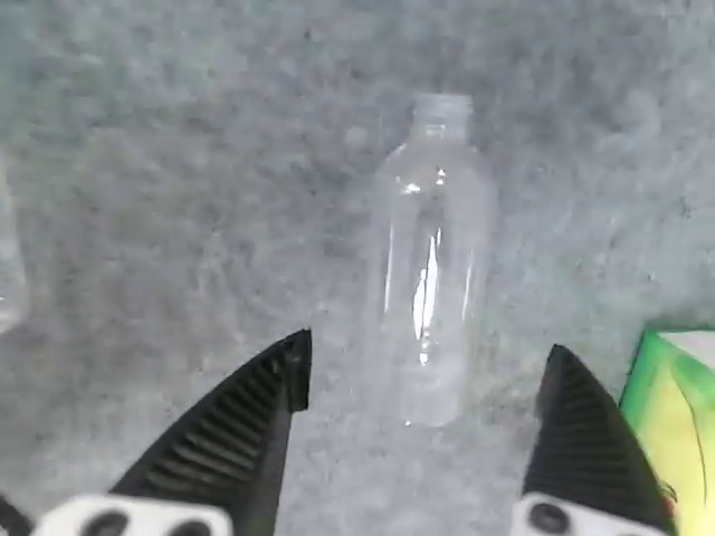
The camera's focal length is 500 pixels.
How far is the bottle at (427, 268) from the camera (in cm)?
21.1
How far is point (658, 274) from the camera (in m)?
0.224
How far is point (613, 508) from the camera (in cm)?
7.8
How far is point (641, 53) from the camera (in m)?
0.190
